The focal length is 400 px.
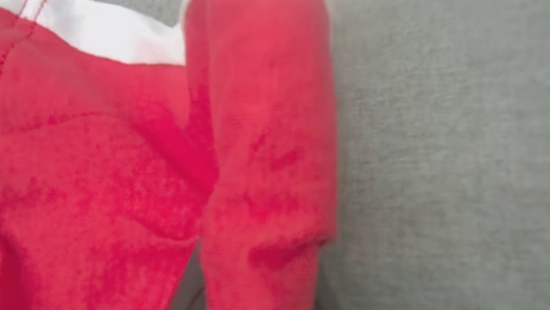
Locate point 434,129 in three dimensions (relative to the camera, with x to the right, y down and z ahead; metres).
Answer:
(0.038, -0.006, 0.099)

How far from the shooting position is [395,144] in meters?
0.101

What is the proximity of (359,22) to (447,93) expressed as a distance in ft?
0.120

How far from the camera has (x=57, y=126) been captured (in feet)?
0.388

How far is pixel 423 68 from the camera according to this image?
0.352ft

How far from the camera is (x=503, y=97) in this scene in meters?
0.096

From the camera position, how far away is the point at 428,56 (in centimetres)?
10.8

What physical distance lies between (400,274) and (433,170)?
0.025 metres

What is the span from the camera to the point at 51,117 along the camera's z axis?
11.9 cm

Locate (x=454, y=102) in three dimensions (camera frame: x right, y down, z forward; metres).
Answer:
(0.043, -0.013, 0.100)

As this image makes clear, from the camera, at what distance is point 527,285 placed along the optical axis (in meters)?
0.079

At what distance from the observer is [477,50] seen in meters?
0.104

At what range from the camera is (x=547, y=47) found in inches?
3.84

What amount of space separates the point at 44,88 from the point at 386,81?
102 mm

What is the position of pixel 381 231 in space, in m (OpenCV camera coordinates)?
(0.024, 0.018, 0.093)

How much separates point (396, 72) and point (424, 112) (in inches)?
0.59
